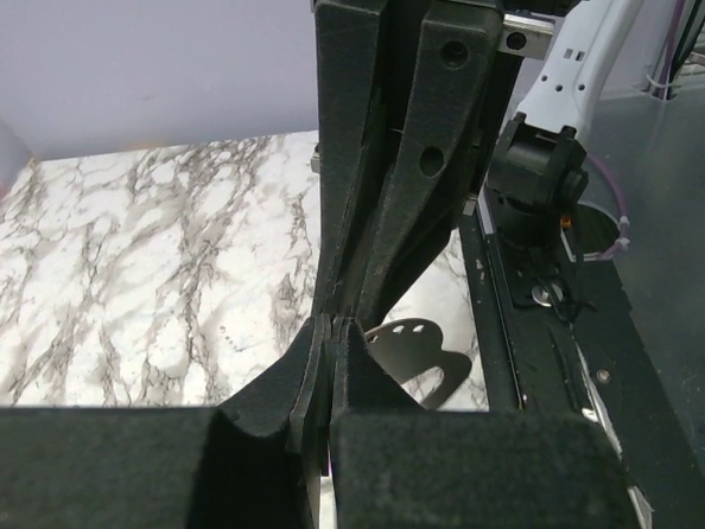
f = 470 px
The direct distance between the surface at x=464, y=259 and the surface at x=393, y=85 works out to 15.6in.
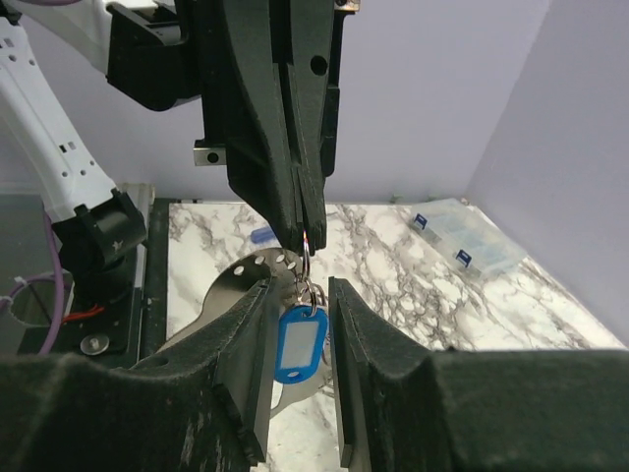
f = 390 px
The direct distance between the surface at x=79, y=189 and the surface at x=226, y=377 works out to 16.4in.
